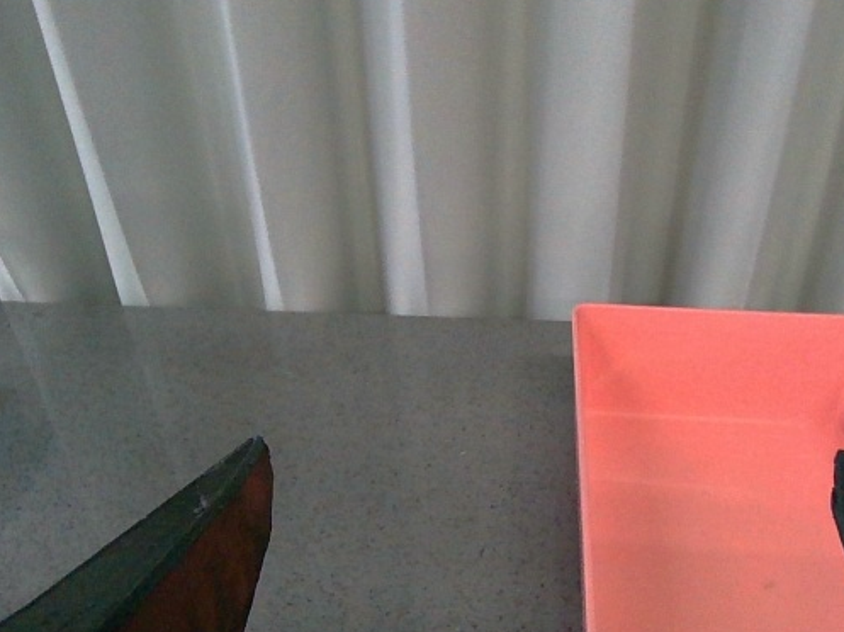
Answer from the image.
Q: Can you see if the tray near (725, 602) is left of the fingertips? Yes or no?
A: No
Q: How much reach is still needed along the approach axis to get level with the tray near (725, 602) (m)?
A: Looks like 0.195 metres.
